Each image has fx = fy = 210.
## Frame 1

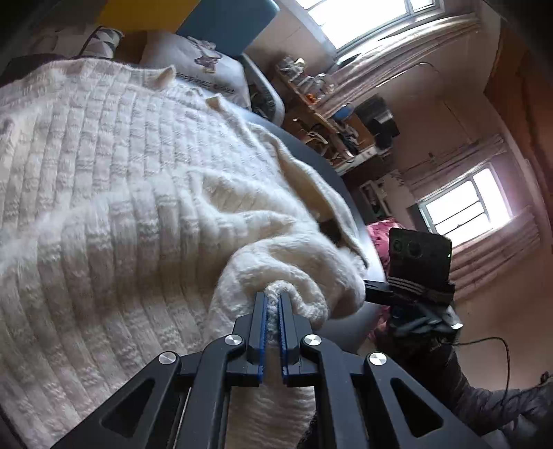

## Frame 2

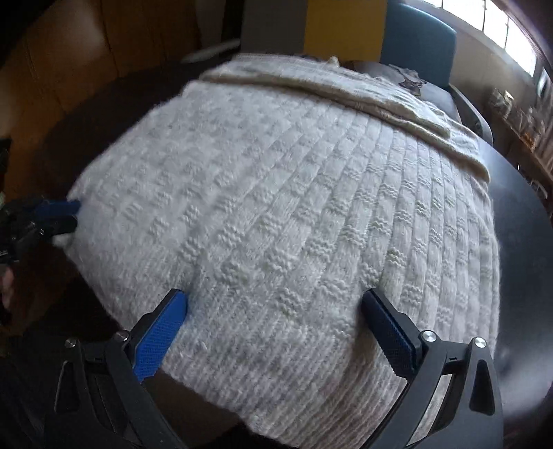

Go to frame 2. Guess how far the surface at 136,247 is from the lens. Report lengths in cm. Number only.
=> 10.6
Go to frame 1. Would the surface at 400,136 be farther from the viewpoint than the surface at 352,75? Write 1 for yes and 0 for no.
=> 1
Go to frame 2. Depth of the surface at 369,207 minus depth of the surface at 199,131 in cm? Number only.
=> -4.6
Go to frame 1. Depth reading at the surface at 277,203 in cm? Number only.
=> 28.7
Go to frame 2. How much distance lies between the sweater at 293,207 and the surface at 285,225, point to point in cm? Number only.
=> 1.4
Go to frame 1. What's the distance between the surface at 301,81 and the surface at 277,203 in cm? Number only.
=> 132.4
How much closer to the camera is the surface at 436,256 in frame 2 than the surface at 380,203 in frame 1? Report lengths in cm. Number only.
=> 251.2
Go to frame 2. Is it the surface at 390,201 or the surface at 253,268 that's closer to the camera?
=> surface at 253,268
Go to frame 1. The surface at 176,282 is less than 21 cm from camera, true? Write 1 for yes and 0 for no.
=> 1
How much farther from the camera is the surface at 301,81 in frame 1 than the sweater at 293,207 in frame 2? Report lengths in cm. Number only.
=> 99.0
